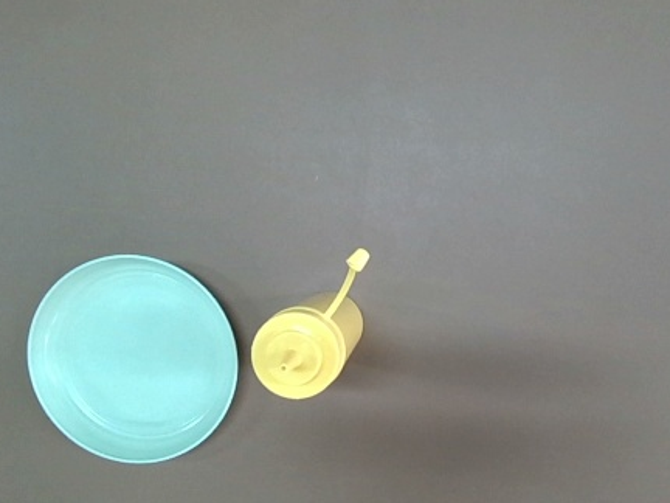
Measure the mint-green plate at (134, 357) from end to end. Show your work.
Real size ≈ 19.4 cm
Endpoints: (28, 358), (236, 358)
Size in pixels = 236 - 28 = 208 px
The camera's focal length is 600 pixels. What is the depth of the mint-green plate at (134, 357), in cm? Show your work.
Depth = focal length × real size / size in pixels = 600 × 19.4 / 208 = 56.0 cm
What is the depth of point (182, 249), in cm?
57.0
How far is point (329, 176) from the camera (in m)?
0.560
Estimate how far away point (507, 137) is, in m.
0.554
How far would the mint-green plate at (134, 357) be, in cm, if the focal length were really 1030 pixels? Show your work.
Depth = focal length × real size / size in pixels = 1030 × 19.4 / 208 = 96.1 cm
